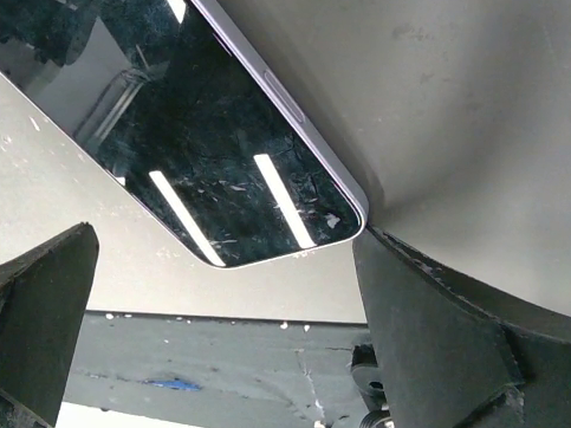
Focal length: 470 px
**please estimate depth for the phone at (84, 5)
1: 40.6 in
2: 19.7 in
3: 9.6 in
4: 4.6 in**
4

**Would a move to the left bring the gripper in line with the phone?
1: Yes
2: No**
1

